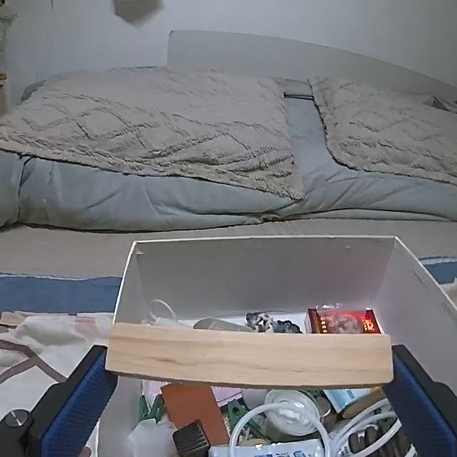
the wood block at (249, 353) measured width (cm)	2
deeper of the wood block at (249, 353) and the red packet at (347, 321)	red packet
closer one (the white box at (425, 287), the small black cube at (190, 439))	small black cube
